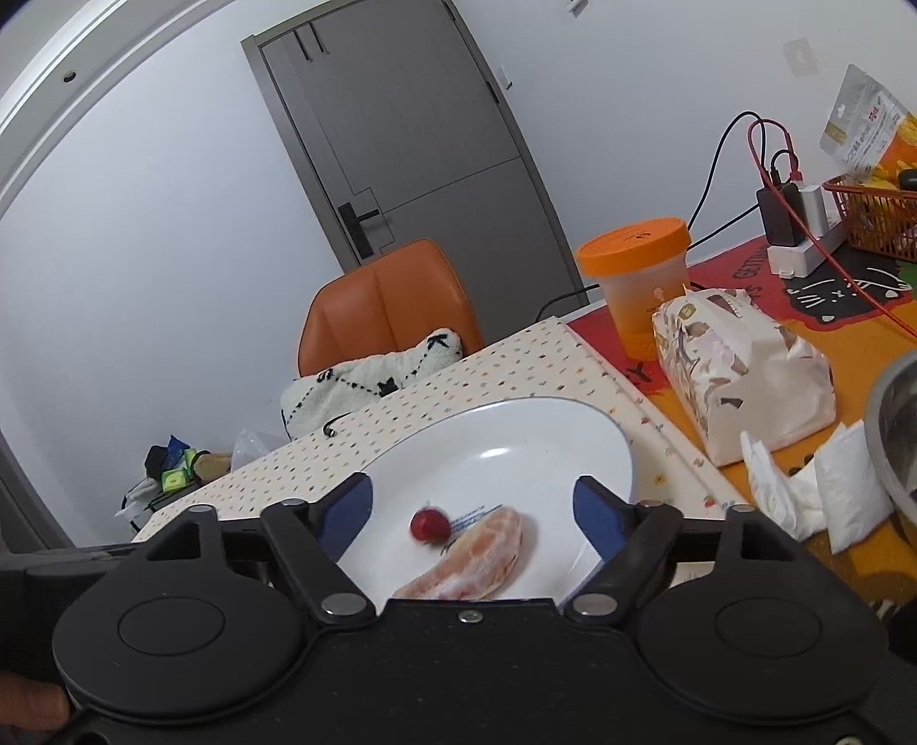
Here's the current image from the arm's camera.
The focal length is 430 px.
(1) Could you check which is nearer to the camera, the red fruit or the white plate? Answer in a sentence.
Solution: Between the red fruit and the white plate, the one closer to the camera is the red fruit.
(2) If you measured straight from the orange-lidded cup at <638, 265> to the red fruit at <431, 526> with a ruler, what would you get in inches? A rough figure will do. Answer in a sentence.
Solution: The straight-line distance between the orange-lidded cup at <638, 265> and the red fruit at <431, 526> is 9 in.
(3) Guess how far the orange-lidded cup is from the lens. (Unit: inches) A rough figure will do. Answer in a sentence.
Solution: The orange-lidded cup sits 11 in from the camera.
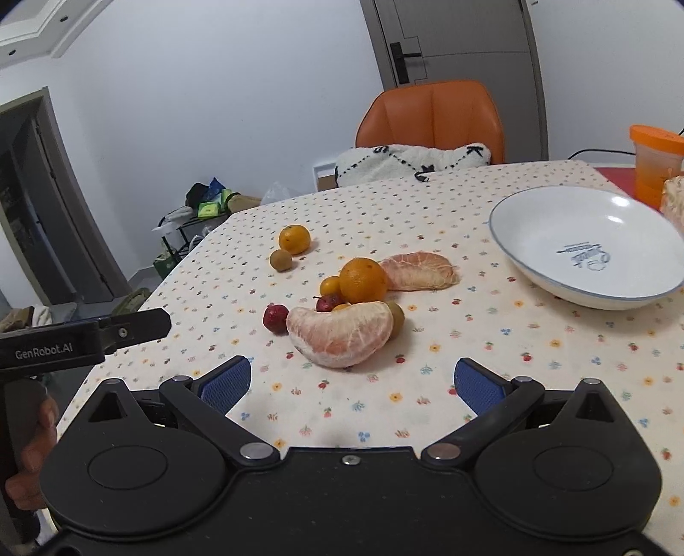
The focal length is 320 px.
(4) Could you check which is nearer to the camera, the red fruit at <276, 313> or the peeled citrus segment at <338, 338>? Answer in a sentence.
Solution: Between the red fruit at <276, 313> and the peeled citrus segment at <338, 338>, the one closer to the camera is the peeled citrus segment.
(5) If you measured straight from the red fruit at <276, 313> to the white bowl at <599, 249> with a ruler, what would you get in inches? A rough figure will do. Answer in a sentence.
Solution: The straight-line distance between the red fruit at <276, 313> and the white bowl at <599, 249> is 12 in.
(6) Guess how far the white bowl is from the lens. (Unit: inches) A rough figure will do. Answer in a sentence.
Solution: The white bowl sits 9 in from the camera.
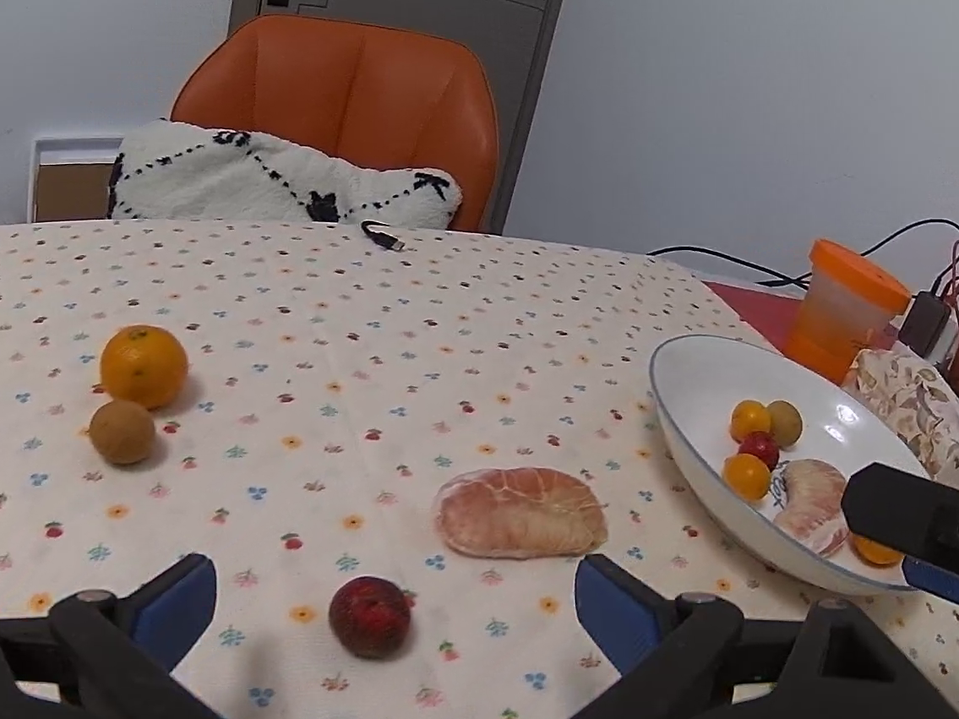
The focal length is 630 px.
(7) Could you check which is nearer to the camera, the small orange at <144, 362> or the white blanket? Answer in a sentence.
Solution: Between the small orange at <144, 362> and the white blanket, the one closer to the camera is the small orange.
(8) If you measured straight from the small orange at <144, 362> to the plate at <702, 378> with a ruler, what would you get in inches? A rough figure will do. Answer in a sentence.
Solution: The straight-line distance between the small orange at <144, 362> and the plate at <702, 378> is 11 in.
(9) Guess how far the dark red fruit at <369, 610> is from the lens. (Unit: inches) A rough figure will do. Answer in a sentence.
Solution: The dark red fruit at <369, 610> sits 7 in from the camera.
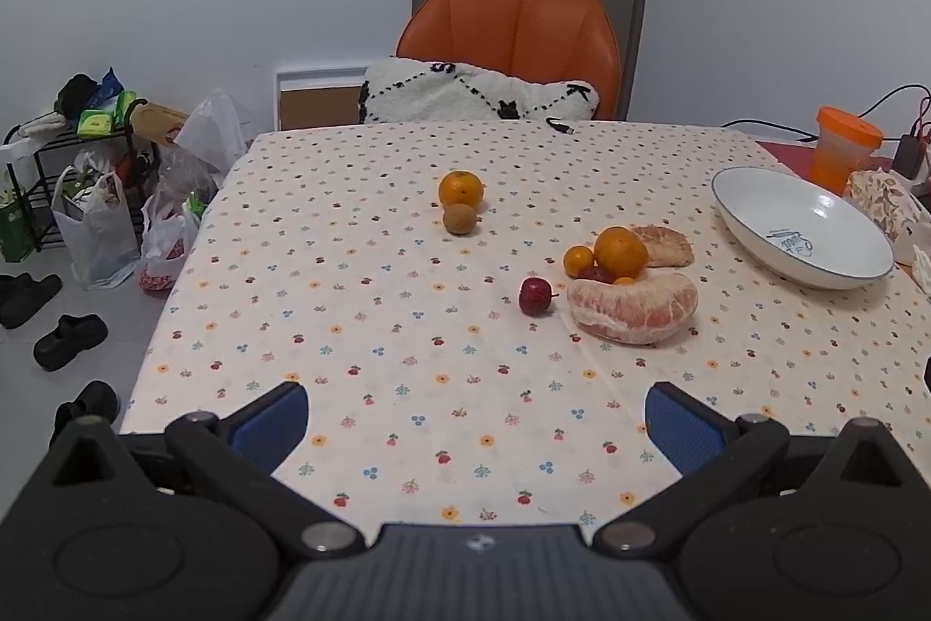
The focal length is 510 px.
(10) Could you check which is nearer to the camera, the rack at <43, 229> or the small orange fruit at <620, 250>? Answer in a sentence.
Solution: Between the rack at <43, 229> and the small orange fruit at <620, 250>, the one closer to the camera is the small orange fruit.
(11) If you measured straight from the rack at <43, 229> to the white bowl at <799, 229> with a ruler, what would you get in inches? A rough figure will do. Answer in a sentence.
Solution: The straight-line distance between the rack at <43, 229> and the white bowl at <799, 229> is 90 in.
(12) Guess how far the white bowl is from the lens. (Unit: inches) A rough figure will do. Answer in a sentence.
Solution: The white bowl sits 18 in from the camera.
